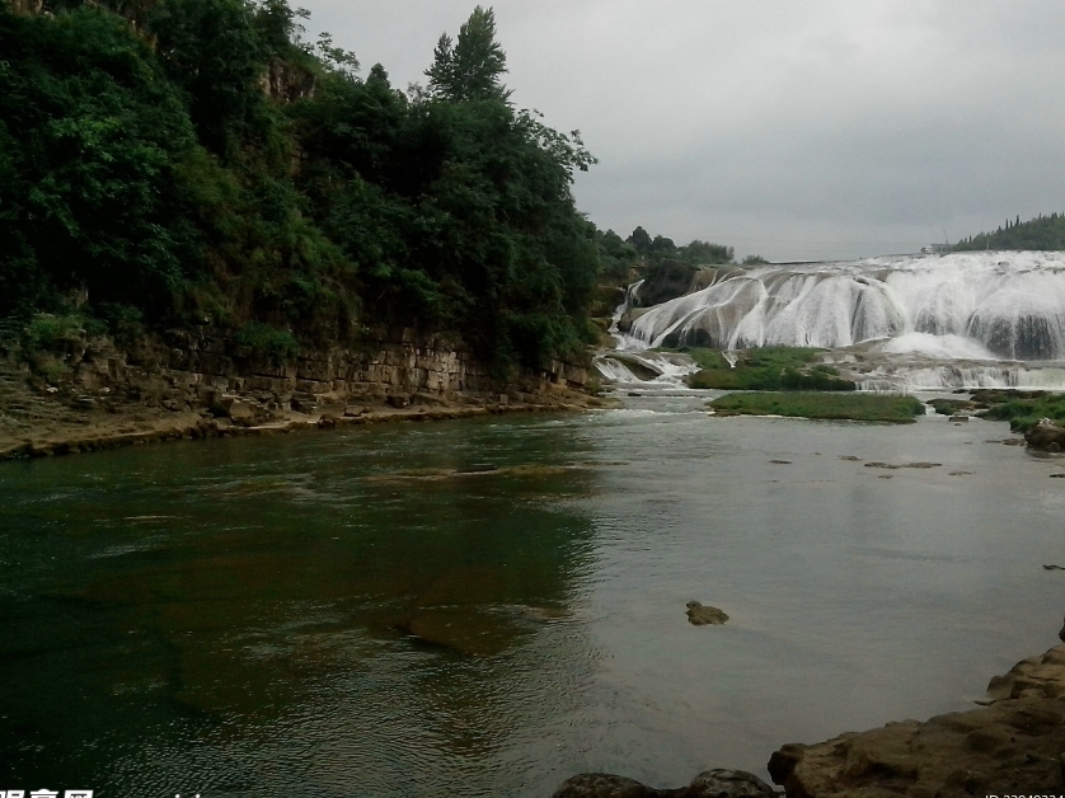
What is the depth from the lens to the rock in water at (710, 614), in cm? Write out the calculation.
Edges: (686, 614), (727, 614)
Actual size parallel to the image plane ≈ 31.2 cm
Size in the image = 727 - 686 = 41 px
Focal length ≈ 890 px
Depth = focal length · actual size / size in the image = 890 · 31.2 / 41 = 677.3 cm
